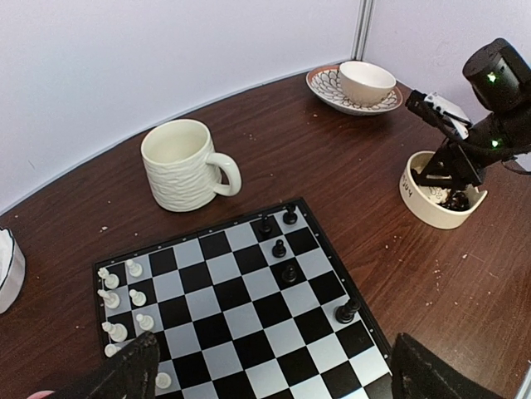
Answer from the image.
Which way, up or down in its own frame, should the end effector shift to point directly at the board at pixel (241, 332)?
down
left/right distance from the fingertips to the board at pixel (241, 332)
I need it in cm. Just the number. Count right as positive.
-3.3
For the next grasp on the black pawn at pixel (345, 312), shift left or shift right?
right
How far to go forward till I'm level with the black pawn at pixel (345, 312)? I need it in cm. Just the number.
12.5
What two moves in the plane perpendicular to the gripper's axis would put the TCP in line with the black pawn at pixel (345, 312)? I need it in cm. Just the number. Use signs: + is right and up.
6.8, -10.8
